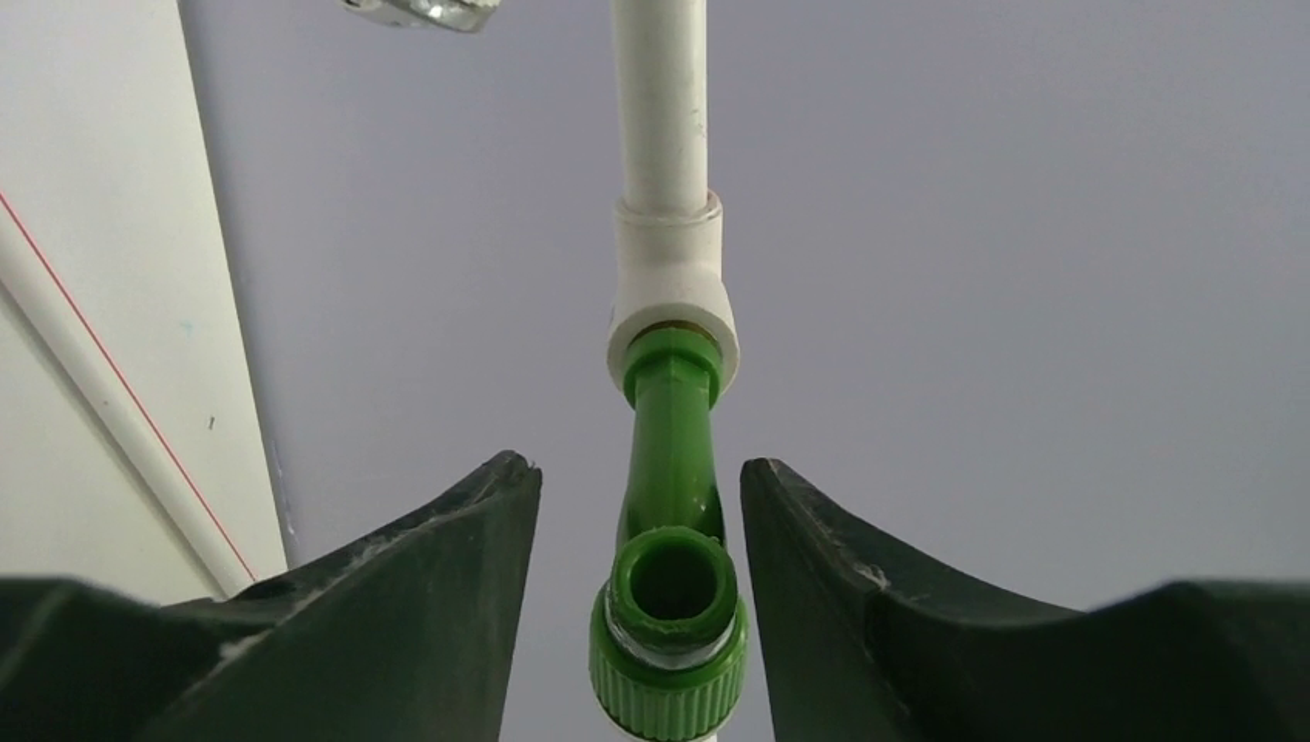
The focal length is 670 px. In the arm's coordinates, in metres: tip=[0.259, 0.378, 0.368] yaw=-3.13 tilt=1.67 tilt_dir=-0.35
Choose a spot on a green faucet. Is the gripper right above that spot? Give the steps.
Green faucet: pixel (668, 512)
Going straight down, the gripper lands at: (638, 449)
Offset right in the picture: about 0.016 m
Offset up in the picture: about -0.016 m
Picture right, in the arm's axes = (cos(yaw), sin(yaw)) = (cos(-3.13), sin(-3.13)) = (-1.000, -0.012)
Picture up, in the arm's axes = (-sin(yaw), cos(yaw)) = (0.012, -1.000)
Move = offset right * picture right + offset up * picture up = 0.016 * (-1.000, -0.012) + (-0.016) * (0.012, -1.000) = (-0.016, 0.016) m
New position = tip + move = (0.259, 0.378) + (-0.016, 0.016) = (0.243, 0.394) m
Distance to move = sqrt((-0.016)^2 + 0.016^2) = 0.023 m
Lined up (within 0.02 m)? 0.023 >= 0.02, so no
